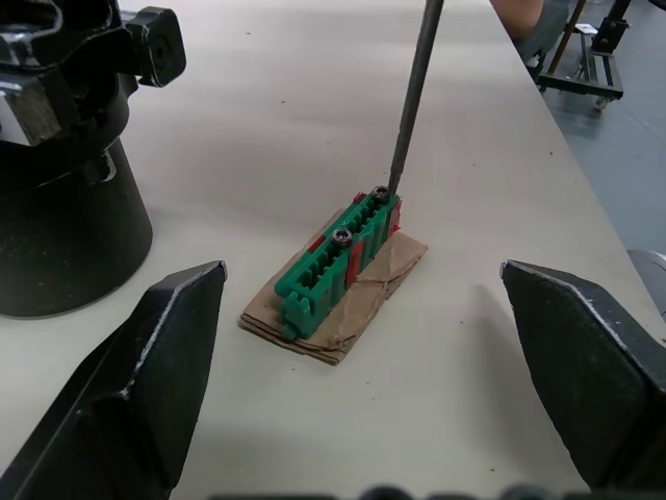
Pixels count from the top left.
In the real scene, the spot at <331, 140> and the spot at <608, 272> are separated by 10.6 centimetres, point to point.
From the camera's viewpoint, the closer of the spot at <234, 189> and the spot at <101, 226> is the spot at <101, 226>.
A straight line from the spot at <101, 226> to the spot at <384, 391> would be 7.6 centimetres long.
